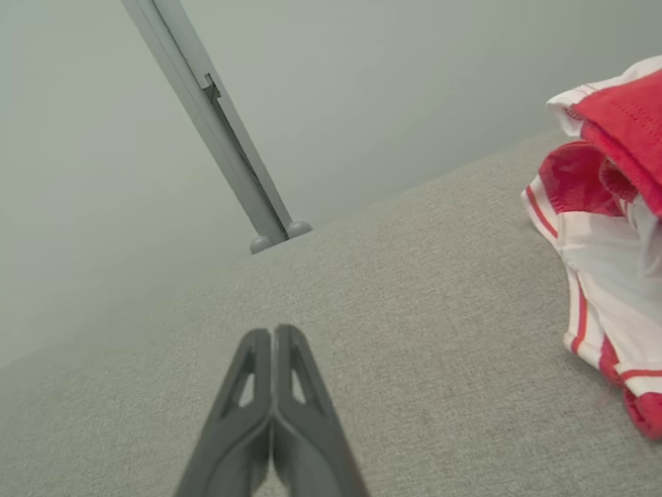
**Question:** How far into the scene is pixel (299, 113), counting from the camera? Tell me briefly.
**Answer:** Looks like 0.749 m.

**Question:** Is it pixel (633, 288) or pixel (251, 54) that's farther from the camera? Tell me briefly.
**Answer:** Pixel (251, 54) is deeper.

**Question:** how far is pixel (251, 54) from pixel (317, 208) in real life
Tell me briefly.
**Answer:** Looks like 0.258 m.

